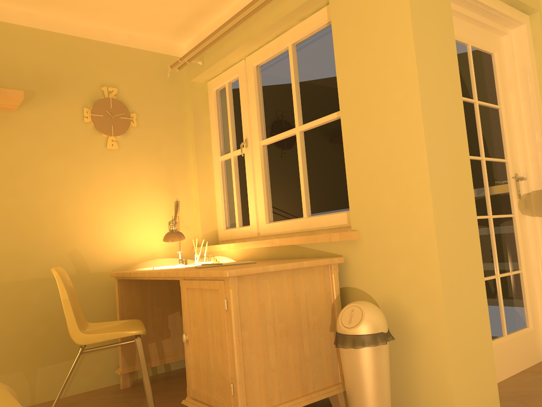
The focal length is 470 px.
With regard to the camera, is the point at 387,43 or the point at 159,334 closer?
the point at 387,43

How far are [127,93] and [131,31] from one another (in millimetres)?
451

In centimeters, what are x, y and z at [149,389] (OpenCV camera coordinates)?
(-59, 90, 227)

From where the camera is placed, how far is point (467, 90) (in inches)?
104

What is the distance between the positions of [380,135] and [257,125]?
1.15 metres

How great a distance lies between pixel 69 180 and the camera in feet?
9.84

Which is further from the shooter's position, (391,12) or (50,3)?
(50,3)

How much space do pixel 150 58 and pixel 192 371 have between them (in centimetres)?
231

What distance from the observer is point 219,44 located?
3247 mm

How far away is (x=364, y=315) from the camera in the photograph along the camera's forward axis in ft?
6.30

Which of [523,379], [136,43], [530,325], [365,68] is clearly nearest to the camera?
[365,68]

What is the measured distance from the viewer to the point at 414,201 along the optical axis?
6.61 feet

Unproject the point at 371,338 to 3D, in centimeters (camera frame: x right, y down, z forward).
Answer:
(41, 54, 189)

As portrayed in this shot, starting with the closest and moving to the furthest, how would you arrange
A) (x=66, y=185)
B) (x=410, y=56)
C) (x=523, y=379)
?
(x=410, y=56)
(x=523, y=379)
(x=66, y=185)

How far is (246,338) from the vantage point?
6.41 ft

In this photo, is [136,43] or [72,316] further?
[136,43]

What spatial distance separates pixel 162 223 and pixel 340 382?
172 centimetres

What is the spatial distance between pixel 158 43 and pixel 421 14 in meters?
2.11

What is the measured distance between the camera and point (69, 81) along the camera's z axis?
3.07m

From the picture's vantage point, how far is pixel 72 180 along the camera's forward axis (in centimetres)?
301

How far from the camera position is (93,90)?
3.17m

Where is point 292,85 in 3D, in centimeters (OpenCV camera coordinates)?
(13, -72, 285)

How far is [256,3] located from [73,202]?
1.70 meters
